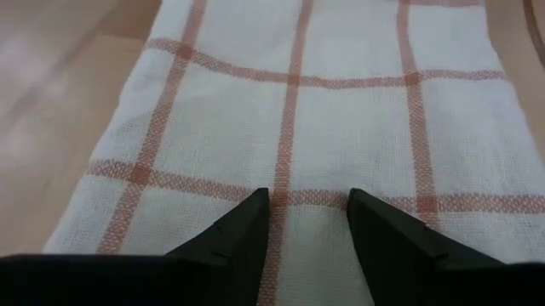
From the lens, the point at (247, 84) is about 5.4 inches away.
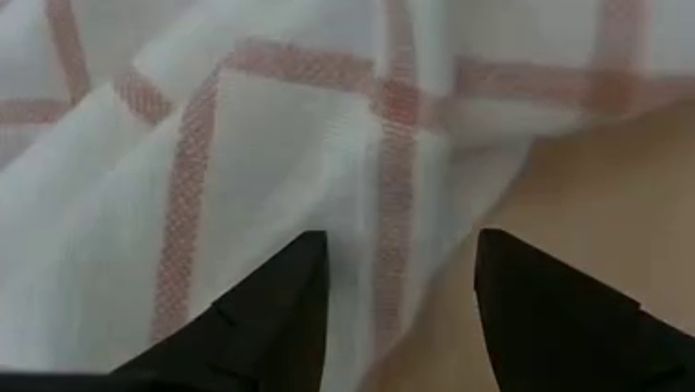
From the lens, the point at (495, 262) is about 3.7 inches away.
